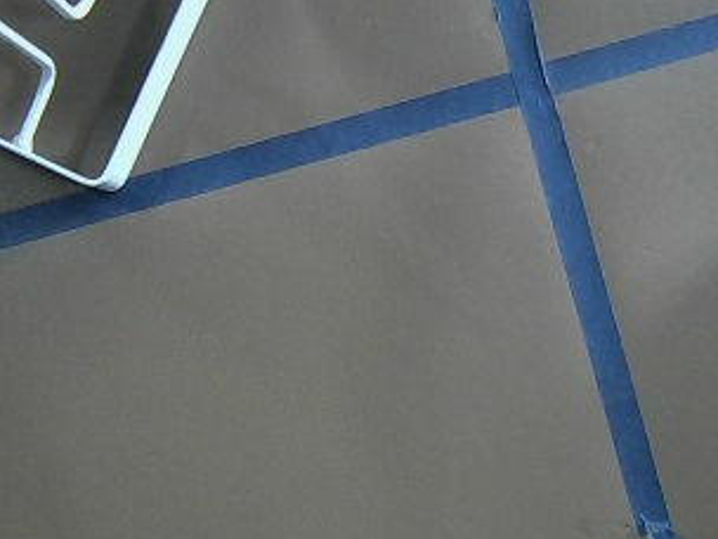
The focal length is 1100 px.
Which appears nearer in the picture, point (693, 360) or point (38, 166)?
point (693, 360)

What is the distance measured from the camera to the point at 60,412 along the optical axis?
32.4 centimetres

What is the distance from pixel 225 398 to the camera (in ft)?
1.047

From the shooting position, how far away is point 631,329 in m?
0.307

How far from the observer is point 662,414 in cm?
30.5

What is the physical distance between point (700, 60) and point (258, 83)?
126 millimetres

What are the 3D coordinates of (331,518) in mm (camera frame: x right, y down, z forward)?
(-8, 71, 313)

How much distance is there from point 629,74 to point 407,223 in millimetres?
76

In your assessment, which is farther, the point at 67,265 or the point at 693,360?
the point at 67,265

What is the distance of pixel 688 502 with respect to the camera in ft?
0.992

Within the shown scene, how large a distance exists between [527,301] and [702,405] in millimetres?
58

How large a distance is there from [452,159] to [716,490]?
12.1 cm

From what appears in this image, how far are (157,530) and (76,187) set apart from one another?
0.100 metres

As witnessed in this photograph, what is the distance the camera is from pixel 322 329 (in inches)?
12.50

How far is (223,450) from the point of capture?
12.52 inches

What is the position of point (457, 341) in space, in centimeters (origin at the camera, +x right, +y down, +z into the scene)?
(2.8, 2.1, 31.3)

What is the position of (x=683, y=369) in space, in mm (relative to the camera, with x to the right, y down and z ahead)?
(93, 28, 305)

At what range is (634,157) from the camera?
0.311 meters

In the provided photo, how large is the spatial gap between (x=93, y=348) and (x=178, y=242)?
0.039m

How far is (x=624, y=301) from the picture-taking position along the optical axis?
12.14 inches

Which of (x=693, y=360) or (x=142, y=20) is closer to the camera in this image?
(x=693, y=360)
